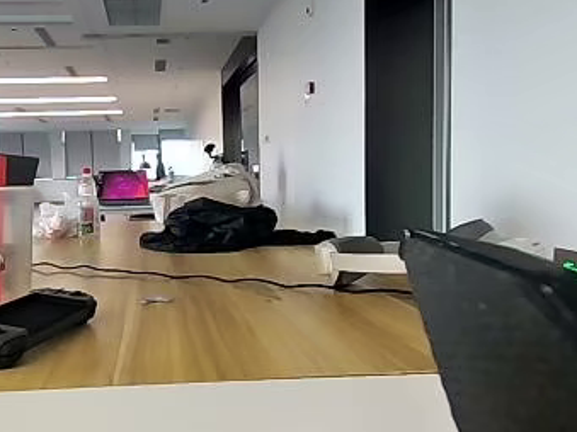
Q1. What distance is the spot at pixel (80,415) from the camera at? Answer in a sentence.
A1. The depth is 14.5 inches.

Q2. What distance is the spot at pixel (177,417) from the camera at? Answer in a sentence.
A2. The depth is 14.7 inches.

Q3. What distance is the spot at pixel (45,395) from the camera at? Answer in a sentence.
A3. The depth is 15.7 inches.

Q4. What distance is the spot at pixel (164,300) from the camera at? Answer in a sentence.
A4. The depth is 28.7 inches.

Q5. What distance is the spot at pixel (293,376) from the camera at? Answer in a sentence.
A5. The depth is 18.4 inches.

